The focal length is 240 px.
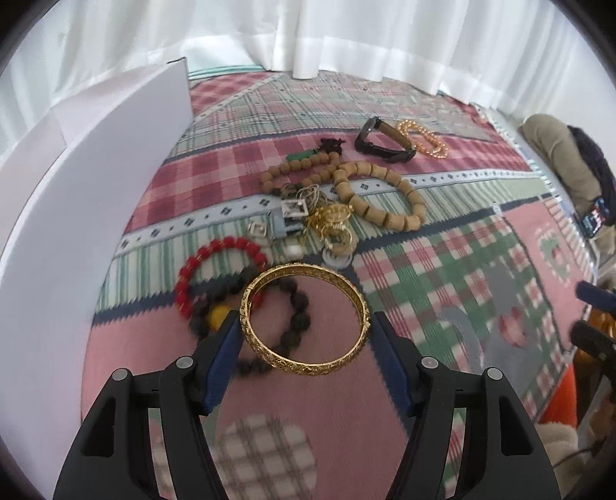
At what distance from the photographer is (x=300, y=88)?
338mm

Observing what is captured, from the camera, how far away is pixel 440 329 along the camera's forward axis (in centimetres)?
15.5

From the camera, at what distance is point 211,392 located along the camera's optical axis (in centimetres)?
6.2

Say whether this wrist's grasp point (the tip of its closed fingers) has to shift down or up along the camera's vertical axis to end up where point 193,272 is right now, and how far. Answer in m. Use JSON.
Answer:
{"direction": "up", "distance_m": 0.022}

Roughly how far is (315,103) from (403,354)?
0.356 m

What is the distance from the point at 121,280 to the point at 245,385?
127mm

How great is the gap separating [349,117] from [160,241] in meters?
0.288

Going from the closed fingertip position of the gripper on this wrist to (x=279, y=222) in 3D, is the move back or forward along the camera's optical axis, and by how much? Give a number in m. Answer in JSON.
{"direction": "forward", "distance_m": 0.050}

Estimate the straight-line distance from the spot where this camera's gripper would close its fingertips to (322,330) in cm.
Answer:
2.6

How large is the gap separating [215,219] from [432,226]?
19.9cm

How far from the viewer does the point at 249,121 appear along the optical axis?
0.265 m

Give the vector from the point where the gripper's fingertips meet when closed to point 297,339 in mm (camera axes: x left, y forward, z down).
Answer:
(5, 10, 17)

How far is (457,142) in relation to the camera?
31.4 centimetres

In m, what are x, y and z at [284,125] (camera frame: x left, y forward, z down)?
(0.027, 0.265, -0.163)

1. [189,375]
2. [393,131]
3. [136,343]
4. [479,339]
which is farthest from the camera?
[393,131]

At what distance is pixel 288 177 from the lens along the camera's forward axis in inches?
8.44

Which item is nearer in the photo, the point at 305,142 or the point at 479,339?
the point at 479,339

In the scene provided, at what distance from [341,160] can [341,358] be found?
0.660 feet

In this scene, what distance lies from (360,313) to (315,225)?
0.280 ft

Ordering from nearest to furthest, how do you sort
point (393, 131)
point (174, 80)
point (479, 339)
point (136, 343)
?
1. point (136, 343)
2. point (479, 339)
3. point (174, 80)
4. point (393, 131)

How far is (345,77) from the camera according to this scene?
0.397 meters

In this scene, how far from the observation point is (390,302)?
164mm

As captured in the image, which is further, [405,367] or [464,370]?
[464,370]

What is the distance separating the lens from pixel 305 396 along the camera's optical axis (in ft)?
0.415

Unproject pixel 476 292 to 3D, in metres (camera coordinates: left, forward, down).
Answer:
(-0.155, 0.174, 0.034)

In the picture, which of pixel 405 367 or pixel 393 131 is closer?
pixel 405 367

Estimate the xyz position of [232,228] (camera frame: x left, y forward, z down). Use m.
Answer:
(0.058, 0.181, -0.021)
